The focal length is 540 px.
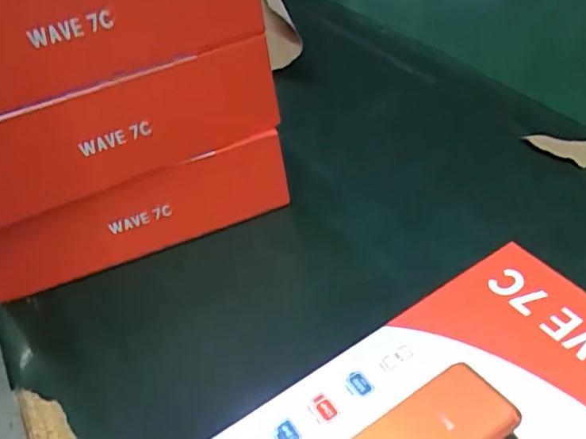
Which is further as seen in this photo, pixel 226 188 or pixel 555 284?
pixel 226 188

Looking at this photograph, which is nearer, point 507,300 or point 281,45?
point 507,300

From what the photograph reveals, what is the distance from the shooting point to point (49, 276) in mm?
320

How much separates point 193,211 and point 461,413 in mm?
205

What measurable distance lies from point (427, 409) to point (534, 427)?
0.111 feet

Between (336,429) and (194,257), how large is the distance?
172 millimetres

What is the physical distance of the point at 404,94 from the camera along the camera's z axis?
470 millimetres

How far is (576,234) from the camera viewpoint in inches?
12.22

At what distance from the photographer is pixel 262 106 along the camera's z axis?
1.364ft

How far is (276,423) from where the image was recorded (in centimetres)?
18.4

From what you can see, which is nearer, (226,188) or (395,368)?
(395,368)

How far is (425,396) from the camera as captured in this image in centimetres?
18.5

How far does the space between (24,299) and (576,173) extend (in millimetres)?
346

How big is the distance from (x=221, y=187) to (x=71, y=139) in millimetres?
86

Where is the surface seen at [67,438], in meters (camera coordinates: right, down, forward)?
(-0.105, 0.102, 0.257)

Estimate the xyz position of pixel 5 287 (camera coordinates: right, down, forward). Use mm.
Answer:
(-161, 38, 310)

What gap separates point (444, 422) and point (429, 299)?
5.4cm

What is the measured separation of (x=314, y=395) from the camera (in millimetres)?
190

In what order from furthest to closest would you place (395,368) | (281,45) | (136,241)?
(281,45) > (136,241) > (395,368)

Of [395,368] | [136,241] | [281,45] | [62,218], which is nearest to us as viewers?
[395,368]

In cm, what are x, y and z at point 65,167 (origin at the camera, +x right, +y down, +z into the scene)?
(-13.7, -3.1, 33.1)

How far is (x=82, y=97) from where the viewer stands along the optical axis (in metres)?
0.268

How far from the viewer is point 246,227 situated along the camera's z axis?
34.2 cm
